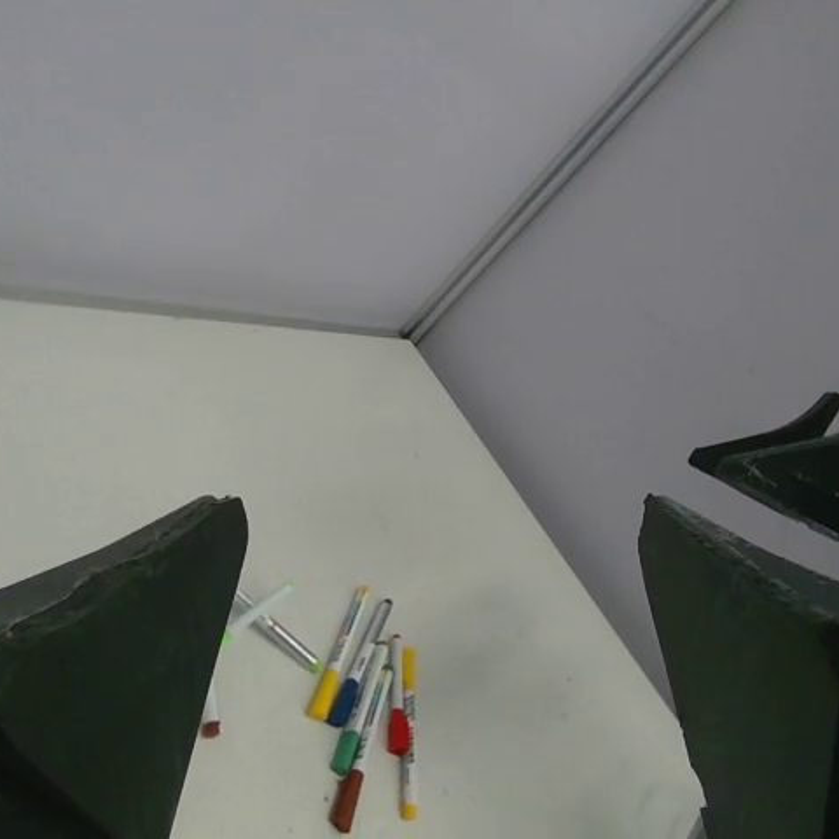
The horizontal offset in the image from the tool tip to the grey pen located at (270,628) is 12.8 centimeters to the left.
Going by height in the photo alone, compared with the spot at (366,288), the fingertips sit lower.
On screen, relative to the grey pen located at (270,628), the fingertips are higher.
